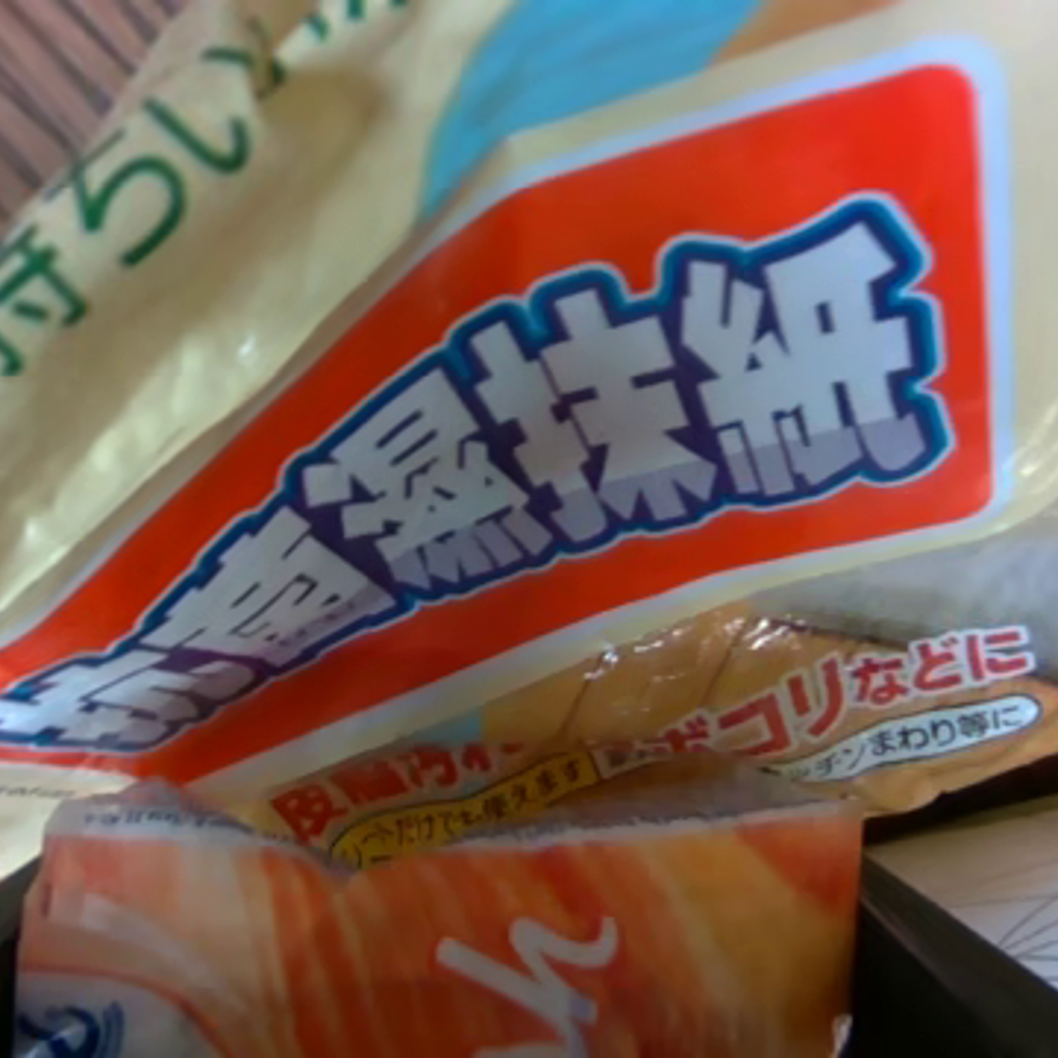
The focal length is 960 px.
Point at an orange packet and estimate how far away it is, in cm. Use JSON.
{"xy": [462, 927], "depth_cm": 7.0}
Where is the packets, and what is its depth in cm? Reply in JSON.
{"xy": [492, 442], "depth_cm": 7.4}
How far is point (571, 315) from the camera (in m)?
0.064
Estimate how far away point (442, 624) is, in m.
0.089
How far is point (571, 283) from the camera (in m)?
0.062
